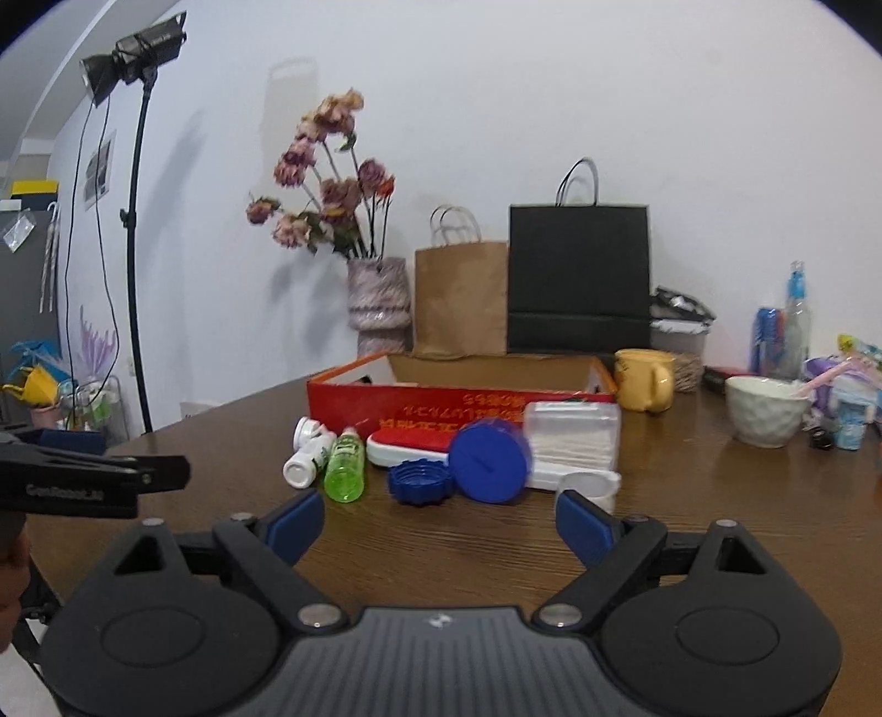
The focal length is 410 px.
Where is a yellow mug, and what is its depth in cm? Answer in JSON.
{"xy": [645, 381], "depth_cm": 52.7}
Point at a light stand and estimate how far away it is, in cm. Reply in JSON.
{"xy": [130, 250], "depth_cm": 74.5}
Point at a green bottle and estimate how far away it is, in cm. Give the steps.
Pixel: (345, 466)
Edges: (326, 464), (365, 465)
Span in the image = sqrt((365 - 326)**2 + (465 - 464)**2) = 39 px
Physical span ~ 3.3 cm
Depth = focal length * physical span / span in the image = 410 * 3.3 / 39 = 34.7 cm
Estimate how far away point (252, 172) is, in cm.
95.8
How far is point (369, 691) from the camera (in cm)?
4.1
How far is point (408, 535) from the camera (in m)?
0.28
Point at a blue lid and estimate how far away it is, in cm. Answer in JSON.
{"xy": [420, 483], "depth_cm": 31.4}
